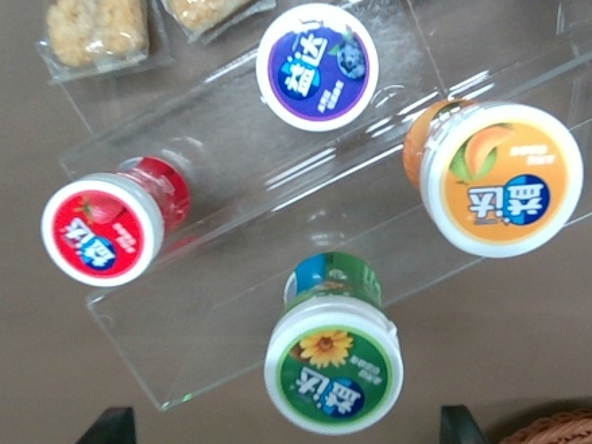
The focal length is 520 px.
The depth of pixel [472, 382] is 45 centimetres.
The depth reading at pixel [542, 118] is 17 centimetres.
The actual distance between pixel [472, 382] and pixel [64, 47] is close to 42 centimetres.
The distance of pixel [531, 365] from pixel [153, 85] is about 39 centimetres.
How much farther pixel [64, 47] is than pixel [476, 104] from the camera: 16 centimetres.
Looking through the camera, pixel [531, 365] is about 44 centimetres away.
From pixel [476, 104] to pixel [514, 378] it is 35 centimetres.
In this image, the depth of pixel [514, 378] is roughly 45 centimetres.
